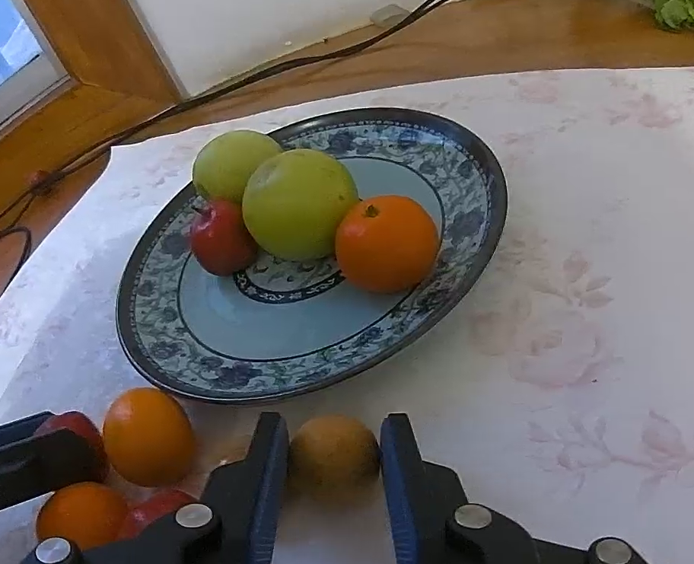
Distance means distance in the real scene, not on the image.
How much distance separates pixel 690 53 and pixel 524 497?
338 mm

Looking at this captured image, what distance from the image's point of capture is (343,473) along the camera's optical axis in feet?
0.379

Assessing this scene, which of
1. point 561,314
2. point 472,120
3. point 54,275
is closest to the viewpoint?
point 561,314

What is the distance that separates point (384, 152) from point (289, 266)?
0.263ft

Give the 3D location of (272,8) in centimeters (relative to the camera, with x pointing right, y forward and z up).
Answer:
(-7.5, 42.8, 28.6)

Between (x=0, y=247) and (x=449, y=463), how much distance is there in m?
0.506

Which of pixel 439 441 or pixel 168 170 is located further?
pixel 168 170

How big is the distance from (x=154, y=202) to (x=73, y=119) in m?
0.258

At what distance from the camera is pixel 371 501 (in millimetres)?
124

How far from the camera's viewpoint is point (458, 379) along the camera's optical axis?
143mm

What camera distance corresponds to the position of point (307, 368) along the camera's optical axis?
0.153 meters

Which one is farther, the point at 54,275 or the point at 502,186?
the point at 54,275

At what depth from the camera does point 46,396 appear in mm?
201

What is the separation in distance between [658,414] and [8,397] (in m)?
0.302

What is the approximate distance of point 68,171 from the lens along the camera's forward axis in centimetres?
45.4

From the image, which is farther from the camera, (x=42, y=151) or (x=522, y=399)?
(x=42, y=151)

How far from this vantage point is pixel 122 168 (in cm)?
37.3

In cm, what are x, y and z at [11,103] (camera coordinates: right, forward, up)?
(-45.9, 49.3, 25.4)

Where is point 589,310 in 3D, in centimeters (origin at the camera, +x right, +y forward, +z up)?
(8.1, 14.3, -0.9)

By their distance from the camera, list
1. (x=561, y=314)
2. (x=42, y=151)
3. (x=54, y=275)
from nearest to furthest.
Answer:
(x=561, y=314), (x=54, y=275), (x=42, y=151)

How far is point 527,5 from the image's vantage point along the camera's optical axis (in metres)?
0.374

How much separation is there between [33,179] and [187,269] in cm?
37.7

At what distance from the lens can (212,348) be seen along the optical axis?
178 mm
